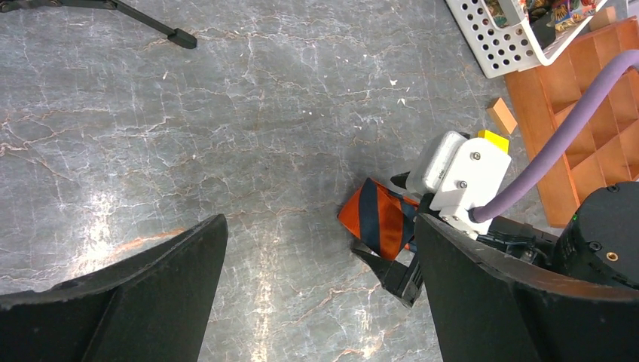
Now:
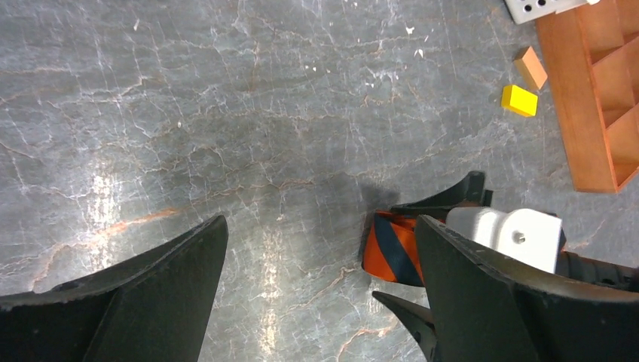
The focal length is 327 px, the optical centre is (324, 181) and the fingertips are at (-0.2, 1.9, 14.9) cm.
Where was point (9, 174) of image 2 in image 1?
[51, 194]
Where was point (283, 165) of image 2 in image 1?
[281, 194]
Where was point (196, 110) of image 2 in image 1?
[208, 145]
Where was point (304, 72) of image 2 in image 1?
[301, 116]
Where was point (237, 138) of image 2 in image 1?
[242, 169]
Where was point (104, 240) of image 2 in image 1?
[123, 253]
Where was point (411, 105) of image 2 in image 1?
[394, 145]
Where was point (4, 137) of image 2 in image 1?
[52, 163]
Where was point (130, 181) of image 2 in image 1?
[149, 203]
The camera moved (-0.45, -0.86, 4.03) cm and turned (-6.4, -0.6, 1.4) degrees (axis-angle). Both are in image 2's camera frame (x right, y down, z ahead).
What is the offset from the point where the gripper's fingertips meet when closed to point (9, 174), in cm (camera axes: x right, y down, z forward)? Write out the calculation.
Match in image 1: (51, 194)
Lens distortion: small
With the camera's turn undone = (51, 194) rotated by (6.4, 0.6, -1.4) degrees = (57, 164)
Disparity in x = 57 - 9 = 48 px
Pixels from centre = 57 - 324 = -267 px
Depth = (focal length * move right - pixels from centre * move ahead) / disparity = (327 * (-0.45) - (-267) * 4.03) / 48 = (-147.15 - (-1076.01)) / 48 = 928.86 / 48 = 19.4 cm
Right of the camera ~ -18.9 cm
Down from the camera ~ -0.4 cm
Offset = (right, down, depth) - fingertips = (-18.9, -0.4, 19.4) - (-0.2, 1.9, 14.9) = (-18.7, -2.3, 4.5) cm
Between the fingers? no
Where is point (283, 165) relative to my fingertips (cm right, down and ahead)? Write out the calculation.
Match in image 1: (281, 194)
Lens distortion: small
With the camera's turn undone = (281, 194) rotated by (6.4, 0.6, -1.4) degrees = (284, 158)
Disparity in y = 158 - 165 = -7 px, too small to triangulate
Estimated depth ~ 27.4 cm
Right of the camera = (x - centre x) * depth / focal length = (283 - 324) * 27.4 / 327 = -3.4 cm
Down from the camera = (y - centre y) * depth / focal length = (165 - 181) * 27.4 / 327 = -1.3 cm
Offset = (right, down, depth) - fingertips = (-3.4, -1.3, 27.4) - (-0.2, 1.9, 14.9) = (-3.2, -3.2, 12.5) cm
Between the fingers? no
